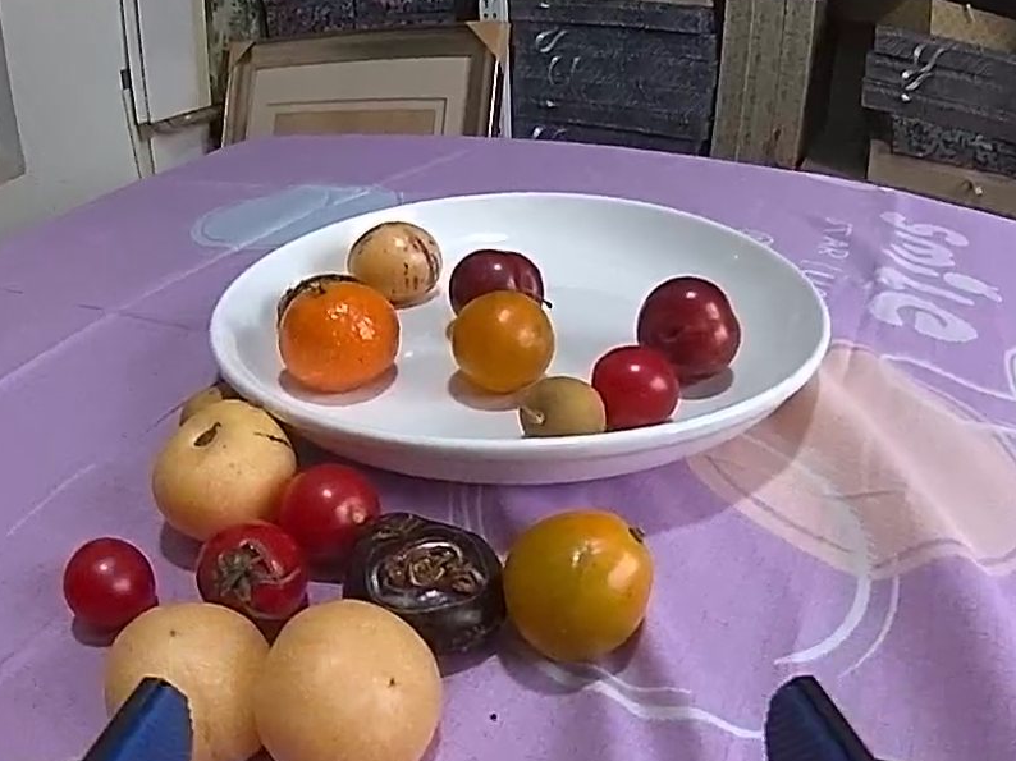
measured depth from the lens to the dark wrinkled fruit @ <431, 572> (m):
0.20
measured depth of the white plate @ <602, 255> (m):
0.40
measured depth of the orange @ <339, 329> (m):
0.28
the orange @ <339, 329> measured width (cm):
5
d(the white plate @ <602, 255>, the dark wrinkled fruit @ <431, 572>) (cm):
26
